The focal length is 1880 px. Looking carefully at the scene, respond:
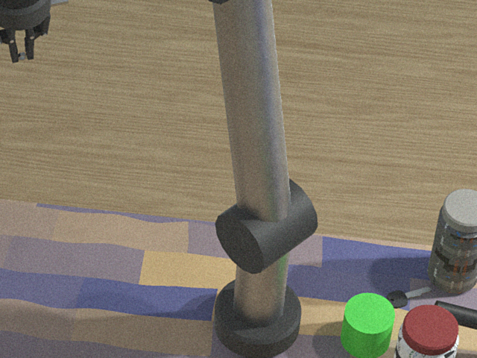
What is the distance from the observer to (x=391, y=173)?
314.6 centimetres

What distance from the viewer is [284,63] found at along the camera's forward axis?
3.300 m

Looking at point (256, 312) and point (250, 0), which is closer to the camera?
point (250, 0)

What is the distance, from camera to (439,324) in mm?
2010

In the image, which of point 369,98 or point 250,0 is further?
point 369,98

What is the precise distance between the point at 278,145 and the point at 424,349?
10.86 inches

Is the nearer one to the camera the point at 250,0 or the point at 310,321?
the point at 250,0

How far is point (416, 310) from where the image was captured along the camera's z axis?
2021mm

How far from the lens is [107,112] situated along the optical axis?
3.202 m

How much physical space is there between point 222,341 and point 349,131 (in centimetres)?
112.9

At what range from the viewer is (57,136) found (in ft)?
10.371

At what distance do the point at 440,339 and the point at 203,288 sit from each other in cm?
31.8

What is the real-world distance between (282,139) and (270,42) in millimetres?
127

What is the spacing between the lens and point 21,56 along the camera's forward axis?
2.239 m

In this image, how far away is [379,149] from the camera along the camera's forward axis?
10.431ft

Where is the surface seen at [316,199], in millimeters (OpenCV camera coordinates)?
(129, 34, 3099)

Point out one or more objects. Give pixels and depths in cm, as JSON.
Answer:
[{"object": "jar", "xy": [428, 333], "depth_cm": 200.2}, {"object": "cylinder", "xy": [367, 325], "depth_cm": 209.9}]

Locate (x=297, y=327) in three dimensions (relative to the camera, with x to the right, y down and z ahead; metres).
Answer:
(0.066, 0.168, 2.117)
